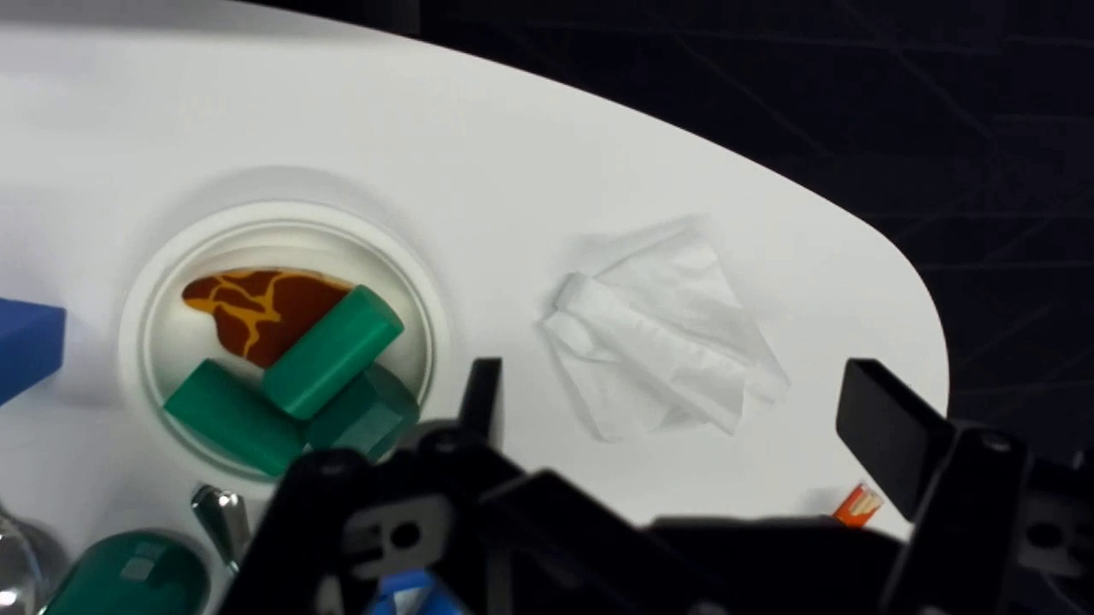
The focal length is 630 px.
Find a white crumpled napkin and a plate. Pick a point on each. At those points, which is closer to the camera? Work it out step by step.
White crumpled napkin: pixel (658, 333), depth ≈ 31.8 cm
Plate: pixel (138, 342), depth ≈ 28.1 cm
Comparison: 28.1 < 31.8
Answer: plate
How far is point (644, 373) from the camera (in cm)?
32.7
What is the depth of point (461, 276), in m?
0.320
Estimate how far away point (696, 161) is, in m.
0.334
